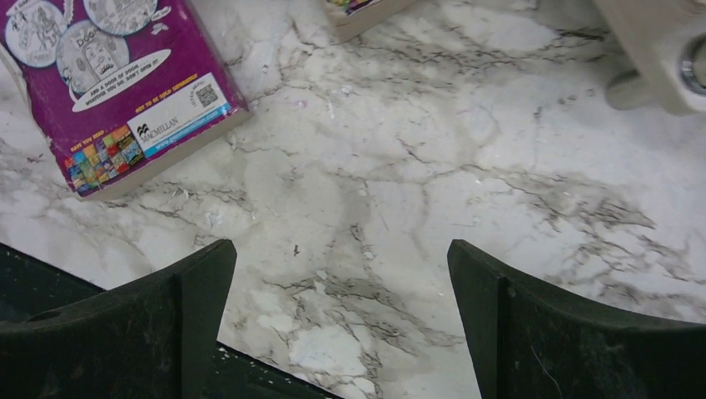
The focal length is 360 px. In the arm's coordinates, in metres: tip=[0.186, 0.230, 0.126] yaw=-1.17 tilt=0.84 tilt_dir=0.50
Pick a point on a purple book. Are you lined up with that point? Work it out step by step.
Purple book: pixel (131, 93)
Spot straight below the gripper: (361, 221)
Gap right in the picture ≈ -0.153 m
Gap up in the picture ≈ 0.090 m
Picture right, in the arm's axes = (cos(yaw), sin(yaw)) = (cos(-1.17), sin(-1.17)) = (0.390, -0.921)
Picture up, in the arm's axes = (-sin(yaw), cos(yaw)) = (0.921, 0.390)
Move = gap right · picture right + gap up · picture up = -0.153 · (0.390, -0.921) + 0.090 · (0.921, 0.390) = (0.023, 0.176) m
Target = tip + move = (0.186, 0.230) + (0.023, 0.176) = (0.209, 0.406) m
Distance to move = √(0.023² + 0.176²) = 0.177 m
Lined up (within 0.02 m)? 0.177 ≥ 0.02, so no
